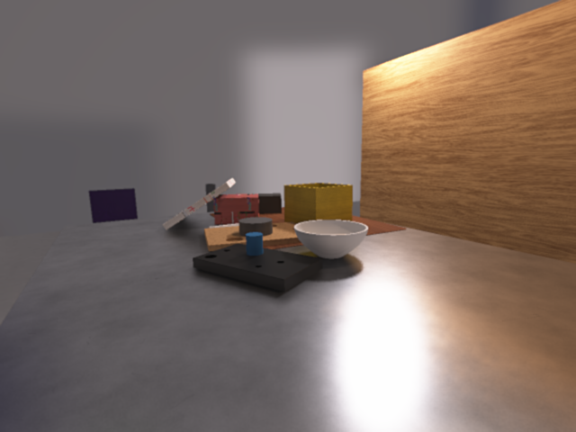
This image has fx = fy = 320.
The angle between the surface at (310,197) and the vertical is 0°.
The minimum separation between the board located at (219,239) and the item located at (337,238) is 1.2 inches.
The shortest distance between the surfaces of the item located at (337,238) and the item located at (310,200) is 3.6 inches.
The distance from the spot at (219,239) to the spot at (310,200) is 7.0 inches.
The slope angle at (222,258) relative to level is 0°.
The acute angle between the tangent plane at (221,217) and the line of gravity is 0°.
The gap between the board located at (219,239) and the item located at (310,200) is 0.3 inches.
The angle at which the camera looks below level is 10°.
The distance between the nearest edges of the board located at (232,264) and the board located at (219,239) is 0.5 inches.
